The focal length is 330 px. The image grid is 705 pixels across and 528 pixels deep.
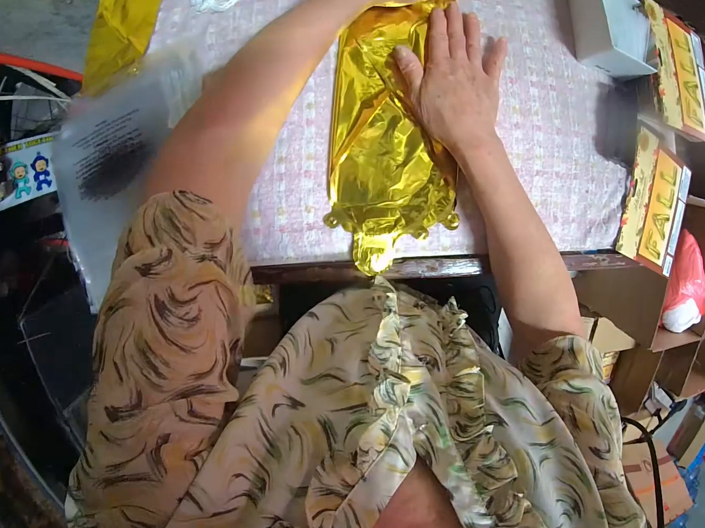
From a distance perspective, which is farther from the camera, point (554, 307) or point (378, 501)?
point (554, 307)

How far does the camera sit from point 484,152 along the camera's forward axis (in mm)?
273

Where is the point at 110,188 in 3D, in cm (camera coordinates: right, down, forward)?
(-28.8, -9.1, 29.6)

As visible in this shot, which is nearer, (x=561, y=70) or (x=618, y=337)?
(x=561, y=70)

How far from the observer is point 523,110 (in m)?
0.308

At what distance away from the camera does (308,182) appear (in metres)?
0.328

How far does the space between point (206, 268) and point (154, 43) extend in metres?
0.340

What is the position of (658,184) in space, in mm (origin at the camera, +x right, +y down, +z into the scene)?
(448, -124, 305)

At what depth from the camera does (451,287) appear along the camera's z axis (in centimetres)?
44.9

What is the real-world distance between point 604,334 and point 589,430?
93.9cm

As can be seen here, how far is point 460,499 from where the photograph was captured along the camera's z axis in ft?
0.501

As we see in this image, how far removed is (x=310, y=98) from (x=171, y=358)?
28.2 centimetres

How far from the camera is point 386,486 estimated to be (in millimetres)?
148

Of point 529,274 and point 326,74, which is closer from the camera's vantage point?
point 529,274

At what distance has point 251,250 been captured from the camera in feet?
1.111

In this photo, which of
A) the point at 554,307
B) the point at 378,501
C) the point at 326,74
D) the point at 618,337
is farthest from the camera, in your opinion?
the point at 618,337

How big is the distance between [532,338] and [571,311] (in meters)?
0.050

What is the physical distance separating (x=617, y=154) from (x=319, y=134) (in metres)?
0.387

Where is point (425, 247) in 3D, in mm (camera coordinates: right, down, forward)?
(78, -19, 344)

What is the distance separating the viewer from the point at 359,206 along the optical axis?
33.0cm

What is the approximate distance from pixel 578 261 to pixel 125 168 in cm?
56.1

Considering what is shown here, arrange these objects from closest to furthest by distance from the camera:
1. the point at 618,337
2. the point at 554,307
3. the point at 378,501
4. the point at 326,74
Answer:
the point at 378,501 → the point at 554,307 → the point at 326,74 → the point at 618,337

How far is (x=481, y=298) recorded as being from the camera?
43.7cm
